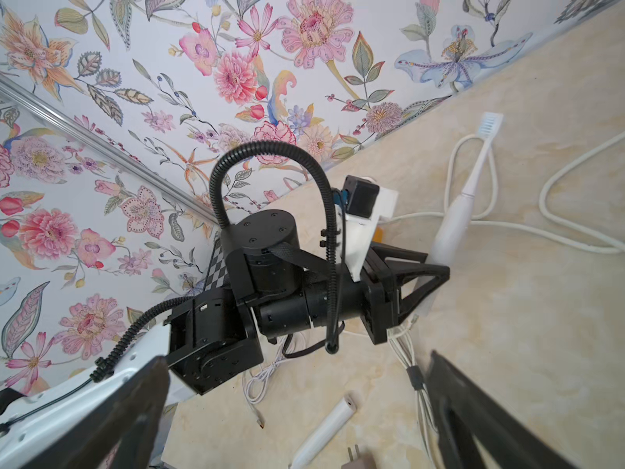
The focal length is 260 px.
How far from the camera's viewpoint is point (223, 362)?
0.227 meters

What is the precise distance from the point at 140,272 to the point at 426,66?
95.0cm

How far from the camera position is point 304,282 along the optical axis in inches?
9.92

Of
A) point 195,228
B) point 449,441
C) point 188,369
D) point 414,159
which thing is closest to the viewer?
point 449,441

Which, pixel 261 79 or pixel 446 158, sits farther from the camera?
pixel 261 79

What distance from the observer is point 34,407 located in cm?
22.1

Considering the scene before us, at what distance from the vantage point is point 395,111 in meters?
0.656

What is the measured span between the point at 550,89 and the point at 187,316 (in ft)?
2.048

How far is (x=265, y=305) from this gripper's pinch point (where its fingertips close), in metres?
0.156

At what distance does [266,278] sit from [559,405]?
328 millimetres

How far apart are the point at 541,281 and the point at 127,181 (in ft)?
3.500

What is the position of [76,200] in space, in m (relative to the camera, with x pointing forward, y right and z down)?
(0.721, -0.691, -0.093)

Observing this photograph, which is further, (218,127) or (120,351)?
(218,127)

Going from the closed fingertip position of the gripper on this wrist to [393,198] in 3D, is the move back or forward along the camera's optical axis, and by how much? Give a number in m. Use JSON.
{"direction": "forward", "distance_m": 0.143}

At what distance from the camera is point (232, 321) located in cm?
24.4

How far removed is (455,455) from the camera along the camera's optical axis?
0.278ft

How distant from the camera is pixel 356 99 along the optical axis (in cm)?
64.1

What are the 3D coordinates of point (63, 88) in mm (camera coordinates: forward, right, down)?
(659, -680, -371)

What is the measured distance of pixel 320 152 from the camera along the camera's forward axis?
0.772 meters

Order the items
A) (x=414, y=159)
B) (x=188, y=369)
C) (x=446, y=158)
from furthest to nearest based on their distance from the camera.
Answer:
(x=414, y=159), (x=446, y=158), (x=188, y=369)

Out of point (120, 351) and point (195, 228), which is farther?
point (195, 228)

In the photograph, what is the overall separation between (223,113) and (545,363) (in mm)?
771

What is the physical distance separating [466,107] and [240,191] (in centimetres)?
70.5

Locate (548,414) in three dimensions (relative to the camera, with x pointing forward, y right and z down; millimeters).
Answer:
(295, 244, 174)

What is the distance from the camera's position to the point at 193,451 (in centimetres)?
61.3

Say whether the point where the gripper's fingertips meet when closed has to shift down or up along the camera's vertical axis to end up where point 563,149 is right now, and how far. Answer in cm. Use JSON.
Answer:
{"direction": "up", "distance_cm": 16.2}

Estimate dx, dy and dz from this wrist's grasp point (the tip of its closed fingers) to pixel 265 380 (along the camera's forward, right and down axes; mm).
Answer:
(466, -96, 242)
